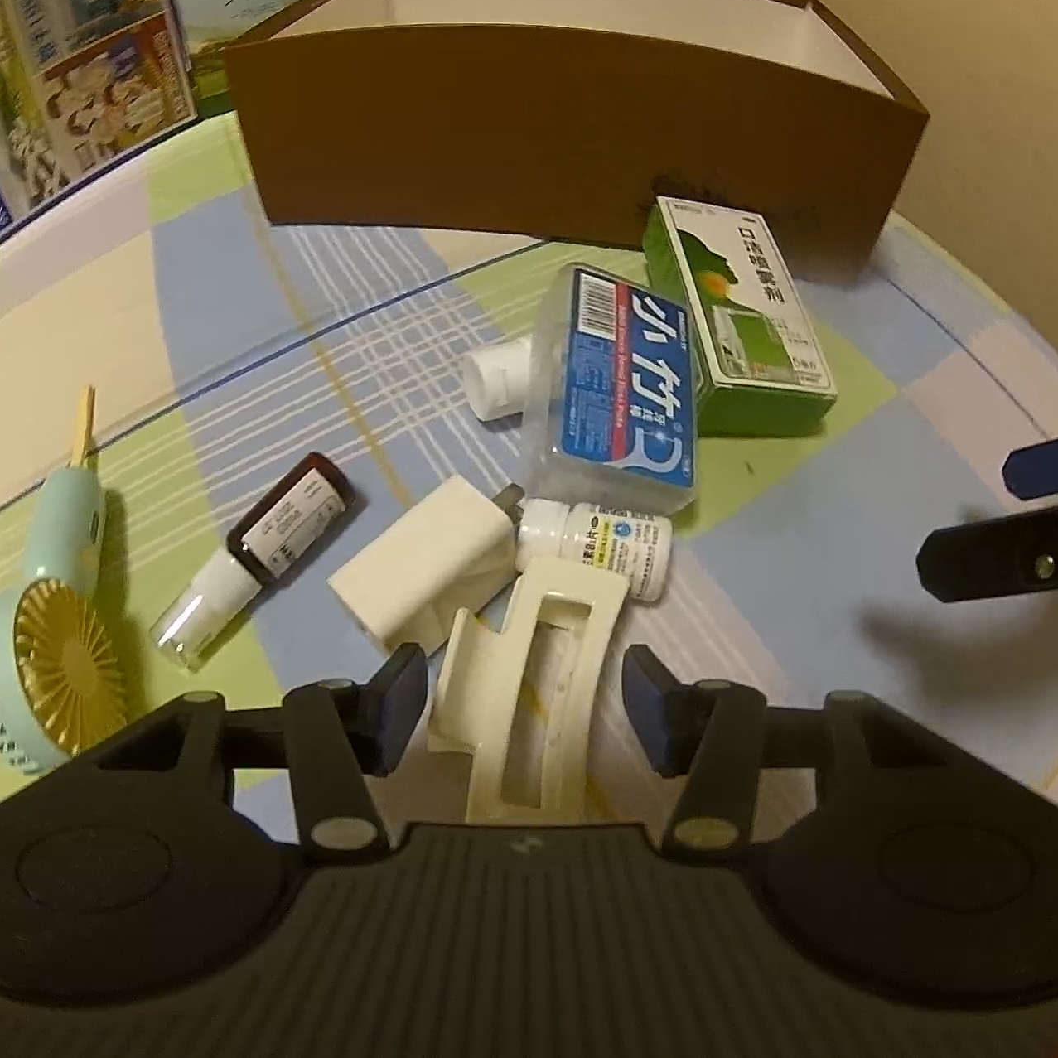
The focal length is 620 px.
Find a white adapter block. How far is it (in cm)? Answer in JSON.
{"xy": [443, 558], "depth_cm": 16.7}
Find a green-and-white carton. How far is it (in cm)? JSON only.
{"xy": [765, 383], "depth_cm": 20.9}
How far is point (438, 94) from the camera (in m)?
0.24
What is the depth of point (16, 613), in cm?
13.1
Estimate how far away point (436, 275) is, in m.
0.29
